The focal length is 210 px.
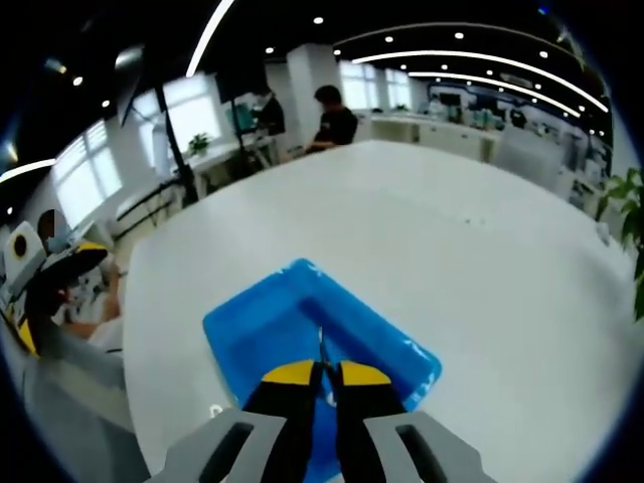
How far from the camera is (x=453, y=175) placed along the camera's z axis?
520 millimetres

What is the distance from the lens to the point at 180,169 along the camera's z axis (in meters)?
0.664

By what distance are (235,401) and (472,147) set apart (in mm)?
2586

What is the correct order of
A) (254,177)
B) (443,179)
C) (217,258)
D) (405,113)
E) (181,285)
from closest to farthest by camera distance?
(181,285), (217,258), (443,179), (254,177), (405,113)

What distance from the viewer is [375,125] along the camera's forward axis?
2.679 m

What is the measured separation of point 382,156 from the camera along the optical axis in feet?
2.348

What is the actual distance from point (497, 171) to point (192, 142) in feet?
10.411

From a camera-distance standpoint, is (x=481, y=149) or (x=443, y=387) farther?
(x=481, y=149)

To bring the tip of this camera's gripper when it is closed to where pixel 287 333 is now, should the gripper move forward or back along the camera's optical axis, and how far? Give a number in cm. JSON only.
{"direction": "forward", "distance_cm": 8.6}

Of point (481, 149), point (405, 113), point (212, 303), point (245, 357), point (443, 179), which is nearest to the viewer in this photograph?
point (245, 357)

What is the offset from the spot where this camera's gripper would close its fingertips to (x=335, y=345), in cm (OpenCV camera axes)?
(0.6, 2.4, 6.9)

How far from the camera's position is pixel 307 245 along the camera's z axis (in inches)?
13.13

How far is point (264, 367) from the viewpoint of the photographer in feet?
0.597

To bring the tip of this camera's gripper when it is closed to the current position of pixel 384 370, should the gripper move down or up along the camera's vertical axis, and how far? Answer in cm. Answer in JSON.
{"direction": "down", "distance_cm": 3.8}

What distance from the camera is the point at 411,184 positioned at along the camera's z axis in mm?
477

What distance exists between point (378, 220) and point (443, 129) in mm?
2317

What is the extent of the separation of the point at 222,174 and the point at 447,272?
107.64 inches

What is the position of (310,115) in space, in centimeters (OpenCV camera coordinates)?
(-24.7, -245.1, 308.6)

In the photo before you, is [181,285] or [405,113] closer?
[181,285]

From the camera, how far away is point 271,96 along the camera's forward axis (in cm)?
181.0

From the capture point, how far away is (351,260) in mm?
292

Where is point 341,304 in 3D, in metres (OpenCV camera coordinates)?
(0.015, 0.042, 0.186)

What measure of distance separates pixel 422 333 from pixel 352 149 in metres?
0.863

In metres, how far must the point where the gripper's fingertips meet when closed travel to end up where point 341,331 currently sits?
0.079

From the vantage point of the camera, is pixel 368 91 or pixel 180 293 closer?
pixel 180 293

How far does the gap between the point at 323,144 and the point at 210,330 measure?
187.8 cm

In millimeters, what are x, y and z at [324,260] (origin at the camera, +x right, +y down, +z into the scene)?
(0, 4, 300)
